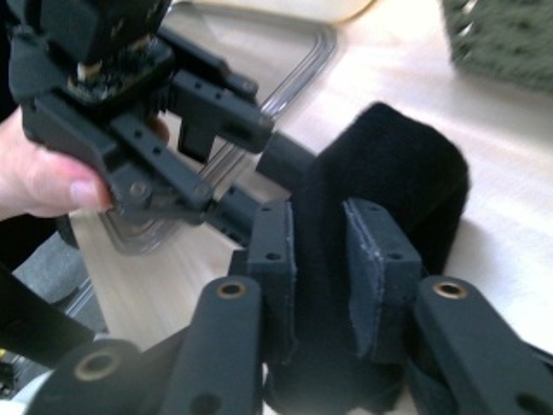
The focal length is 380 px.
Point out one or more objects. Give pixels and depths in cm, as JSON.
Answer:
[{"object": "sock", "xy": [393, 165], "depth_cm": 9.8}]

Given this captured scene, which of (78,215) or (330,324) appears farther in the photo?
(78,215)

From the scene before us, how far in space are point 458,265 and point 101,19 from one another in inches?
6.24

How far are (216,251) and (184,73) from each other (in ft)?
0.303

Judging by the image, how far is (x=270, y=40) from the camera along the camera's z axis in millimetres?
290

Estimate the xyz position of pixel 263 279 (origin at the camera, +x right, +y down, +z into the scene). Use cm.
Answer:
(-0.2, 1.4, 7.1)

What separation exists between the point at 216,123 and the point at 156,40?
46 millimetres

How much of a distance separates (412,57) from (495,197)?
0.101m

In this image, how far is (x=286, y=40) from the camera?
0.278 m

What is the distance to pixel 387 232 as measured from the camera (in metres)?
0.080

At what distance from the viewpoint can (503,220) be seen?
139mm

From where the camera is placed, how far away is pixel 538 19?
0.134 metres

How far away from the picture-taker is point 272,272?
0.071 m

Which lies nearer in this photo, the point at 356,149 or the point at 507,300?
the point at 356,149

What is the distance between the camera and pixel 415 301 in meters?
0.068

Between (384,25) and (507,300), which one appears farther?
(384,25)

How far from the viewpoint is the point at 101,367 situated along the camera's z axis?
2.23 inches

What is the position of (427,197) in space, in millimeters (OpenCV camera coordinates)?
(40, -3, 98)
